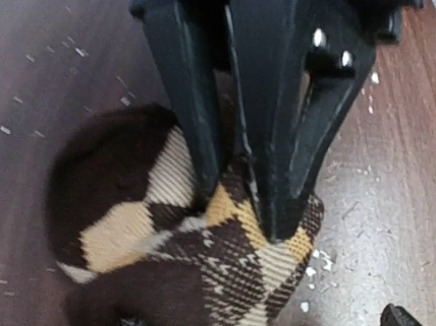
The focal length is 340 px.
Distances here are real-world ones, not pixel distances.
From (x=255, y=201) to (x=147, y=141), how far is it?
0.061 m

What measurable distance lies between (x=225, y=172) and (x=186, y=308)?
0.142ft

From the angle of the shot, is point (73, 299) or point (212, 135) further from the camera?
point (73, 299)

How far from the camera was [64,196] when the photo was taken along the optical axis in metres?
0.131

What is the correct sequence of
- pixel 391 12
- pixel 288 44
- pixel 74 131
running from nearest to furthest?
pixel 288 44, pixel 391 12, pixel 74 131

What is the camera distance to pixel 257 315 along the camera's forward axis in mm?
93

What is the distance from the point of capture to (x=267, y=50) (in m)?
0.079

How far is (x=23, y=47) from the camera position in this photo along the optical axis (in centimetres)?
20.6

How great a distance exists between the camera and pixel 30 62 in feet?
0.648

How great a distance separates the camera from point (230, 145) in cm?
11.5

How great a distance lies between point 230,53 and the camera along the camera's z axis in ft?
0.286

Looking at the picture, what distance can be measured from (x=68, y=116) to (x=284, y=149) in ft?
0.432

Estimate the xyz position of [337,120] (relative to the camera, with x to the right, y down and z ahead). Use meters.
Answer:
(0.041, -0.015, 0.113)

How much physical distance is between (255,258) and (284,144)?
34 mm

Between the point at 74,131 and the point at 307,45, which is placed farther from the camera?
the point at 74,131

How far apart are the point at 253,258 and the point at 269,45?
5.9 centimetres

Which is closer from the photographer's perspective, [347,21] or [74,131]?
[347,21]

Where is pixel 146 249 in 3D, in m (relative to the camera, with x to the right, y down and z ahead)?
(-0.025, 0.029, 0.112)

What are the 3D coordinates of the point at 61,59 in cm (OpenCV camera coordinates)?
(-10.0, -6.4, 19.6)

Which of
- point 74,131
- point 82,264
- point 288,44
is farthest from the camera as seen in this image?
point 74,131

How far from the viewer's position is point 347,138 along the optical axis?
6.32 inches

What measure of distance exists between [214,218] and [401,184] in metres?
0.100

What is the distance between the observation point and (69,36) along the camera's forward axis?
8.14 inches
